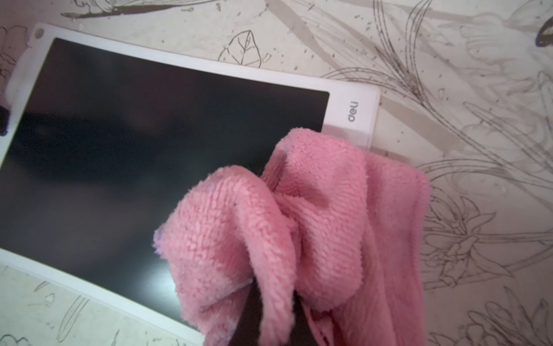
- Judging by depth only, is the spot at <224, 230> nearer to the viewer than the spot at <126, 193>?
- Yes
- Judging by depth only, is the spot at <460, 153> nearer to the viewer than the spot at <48, 190>?
- Yes
- The spot at <109, 271> is how far from the camera? I need it in cm.
- About 11.8 centimeters
- How far is the spot at <54, 174> from me, looking through this camera? I need it in cm.
- About 13.2 centimeters
- Is distance camera to the spot at <107, 306> smaller than 30 centimeters?
- Yes
- What is the distance between the spot at <460, 153> and the spot at <126, 193>, measured point to point? I need it in cm.
- About 19.7 centimeters
